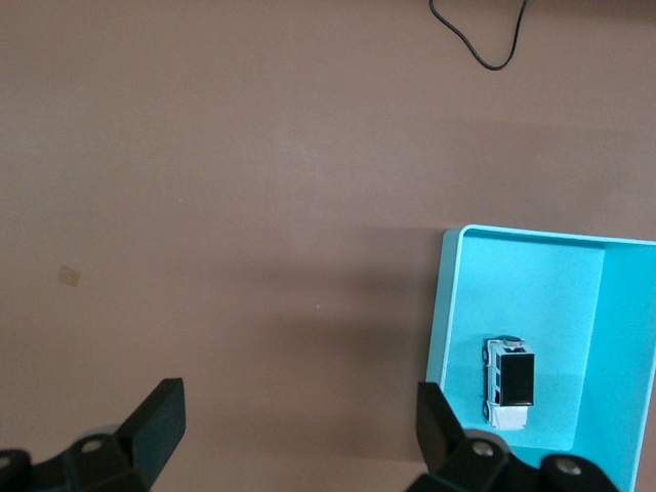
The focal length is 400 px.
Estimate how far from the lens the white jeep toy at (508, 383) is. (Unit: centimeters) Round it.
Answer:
50 centimeters.
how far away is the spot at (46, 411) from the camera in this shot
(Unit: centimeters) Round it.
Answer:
57 centimeters.
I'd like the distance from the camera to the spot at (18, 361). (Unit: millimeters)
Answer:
564 millimeters.
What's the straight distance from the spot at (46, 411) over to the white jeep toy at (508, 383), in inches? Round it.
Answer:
25 inches.
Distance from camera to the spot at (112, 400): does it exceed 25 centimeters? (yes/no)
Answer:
Yes.
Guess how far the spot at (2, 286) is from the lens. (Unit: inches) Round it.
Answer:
22 inches.
